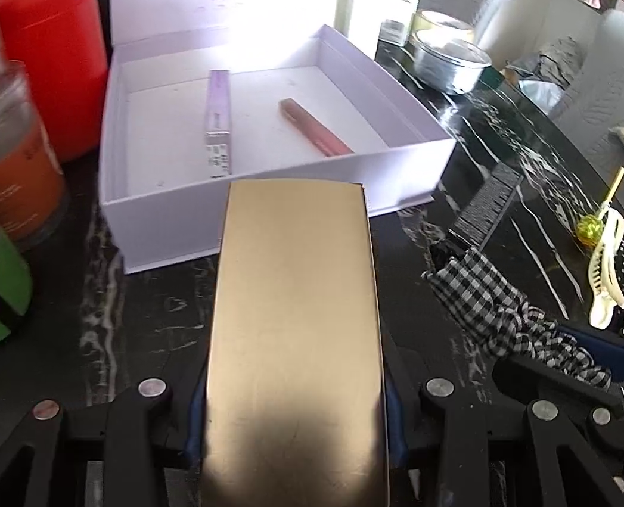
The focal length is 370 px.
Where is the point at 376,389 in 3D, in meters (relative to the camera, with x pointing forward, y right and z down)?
(0.086, 0.016, 0.034)

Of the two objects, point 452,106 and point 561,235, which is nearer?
point 561,235

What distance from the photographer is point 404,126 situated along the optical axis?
0.271 metres

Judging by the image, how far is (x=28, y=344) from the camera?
0.531 ft

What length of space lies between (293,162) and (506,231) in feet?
0.582

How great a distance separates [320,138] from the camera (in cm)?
27.8

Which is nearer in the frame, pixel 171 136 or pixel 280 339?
pixel 280 339

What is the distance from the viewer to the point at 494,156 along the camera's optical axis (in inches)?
12.62

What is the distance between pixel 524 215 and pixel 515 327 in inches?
7.77

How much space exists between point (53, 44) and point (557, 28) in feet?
8.122

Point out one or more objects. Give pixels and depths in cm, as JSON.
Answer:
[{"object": "red canister", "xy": [55, 58], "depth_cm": 18.0}, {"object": "purple carton", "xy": [219, 121], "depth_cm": 21.3}, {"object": "reddish stick", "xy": [314, 130], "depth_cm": 28.2}, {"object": "open lilac box", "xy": [176, 224], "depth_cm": 18.9}, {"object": "flat gold box", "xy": [297, 344], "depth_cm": 9.0}, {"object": "scrunchie", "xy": [502, 308], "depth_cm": 12.4}]

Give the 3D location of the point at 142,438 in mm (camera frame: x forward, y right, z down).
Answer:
(62, -34, 39)

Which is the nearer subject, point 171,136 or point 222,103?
point 222,103

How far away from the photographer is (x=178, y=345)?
0.183 m

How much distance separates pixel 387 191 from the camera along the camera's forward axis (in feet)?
0.786

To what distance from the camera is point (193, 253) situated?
0.698 feet

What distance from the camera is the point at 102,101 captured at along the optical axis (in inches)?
9.46

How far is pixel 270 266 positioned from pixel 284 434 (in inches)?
1.78
